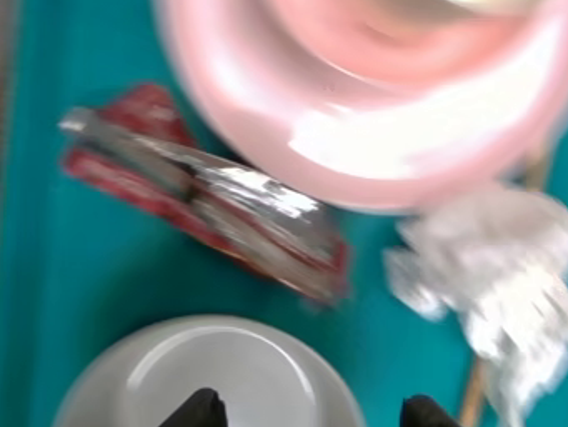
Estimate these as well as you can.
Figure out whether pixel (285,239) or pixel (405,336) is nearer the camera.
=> Pixel (285,239).
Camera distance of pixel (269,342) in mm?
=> 237 mm.
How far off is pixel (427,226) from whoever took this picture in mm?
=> 209 mm.
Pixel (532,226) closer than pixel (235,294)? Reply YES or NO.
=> YES.
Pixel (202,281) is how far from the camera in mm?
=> 246 mm.
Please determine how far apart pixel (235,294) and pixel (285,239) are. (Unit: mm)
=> 57 mm.
